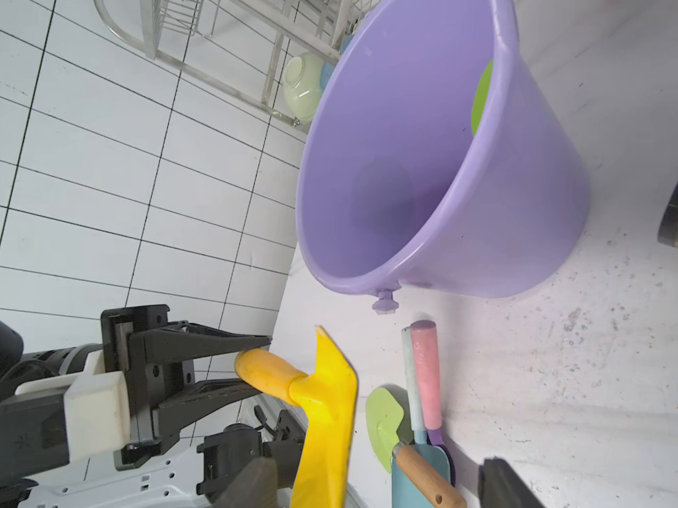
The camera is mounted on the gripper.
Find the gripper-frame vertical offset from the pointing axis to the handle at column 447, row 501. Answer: Shift 7.8 inches down.
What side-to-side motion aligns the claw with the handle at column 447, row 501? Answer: About 2.3 inches right, I think.
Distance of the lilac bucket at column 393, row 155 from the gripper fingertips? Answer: It measures 12.1 inches.
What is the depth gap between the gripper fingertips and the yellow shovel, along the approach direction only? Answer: 4.0 inches forward.
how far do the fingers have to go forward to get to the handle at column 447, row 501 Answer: It's 4.8 inches.
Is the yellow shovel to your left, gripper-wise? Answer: Yes
